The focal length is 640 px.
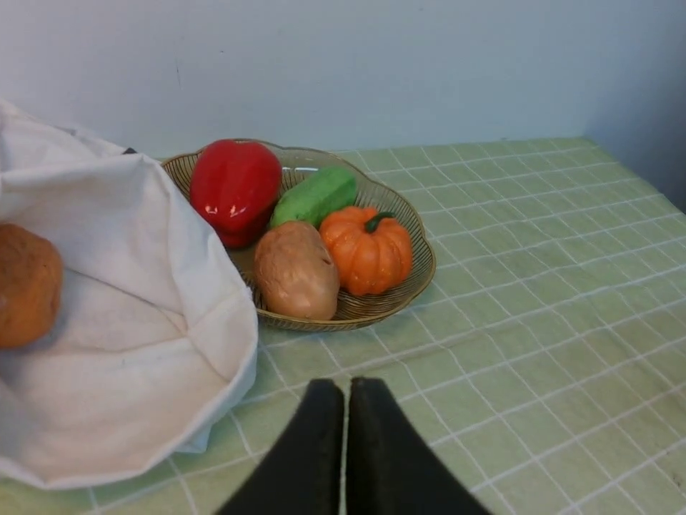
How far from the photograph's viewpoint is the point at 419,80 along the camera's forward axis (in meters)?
0.741

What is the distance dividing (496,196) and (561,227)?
8.4 centimetres

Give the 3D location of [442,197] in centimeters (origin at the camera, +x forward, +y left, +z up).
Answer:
(74.3, -11.4, 6.9)

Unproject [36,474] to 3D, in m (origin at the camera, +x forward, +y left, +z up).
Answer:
(0.305, 0.145, -0.103)

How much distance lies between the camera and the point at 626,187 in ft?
3.054

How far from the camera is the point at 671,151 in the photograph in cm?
113.4

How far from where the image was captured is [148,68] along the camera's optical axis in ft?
1.813

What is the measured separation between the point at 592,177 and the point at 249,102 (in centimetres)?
52.8

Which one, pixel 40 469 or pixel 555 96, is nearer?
pixel 40 469

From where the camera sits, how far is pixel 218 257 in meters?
0.414

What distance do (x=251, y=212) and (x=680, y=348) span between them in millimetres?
441

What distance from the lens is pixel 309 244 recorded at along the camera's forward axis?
1.489ft

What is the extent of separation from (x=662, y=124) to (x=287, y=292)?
2.893ft

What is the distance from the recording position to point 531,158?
911mm

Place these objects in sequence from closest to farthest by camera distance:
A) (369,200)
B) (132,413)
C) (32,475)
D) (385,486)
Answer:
1. (385,486)
2. (32,475)
3. (132,413)
4. (369,200)

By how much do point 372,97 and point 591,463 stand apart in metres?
0.436

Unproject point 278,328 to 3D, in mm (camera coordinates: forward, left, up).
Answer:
(469, 47, -52)

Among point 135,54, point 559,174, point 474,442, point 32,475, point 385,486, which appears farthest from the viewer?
point 559,174

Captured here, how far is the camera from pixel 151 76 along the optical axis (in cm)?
56.1

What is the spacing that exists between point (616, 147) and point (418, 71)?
480mm

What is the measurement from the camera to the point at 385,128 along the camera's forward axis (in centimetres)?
76.9

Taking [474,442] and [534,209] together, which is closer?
[474,442]

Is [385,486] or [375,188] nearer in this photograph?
[385,486]
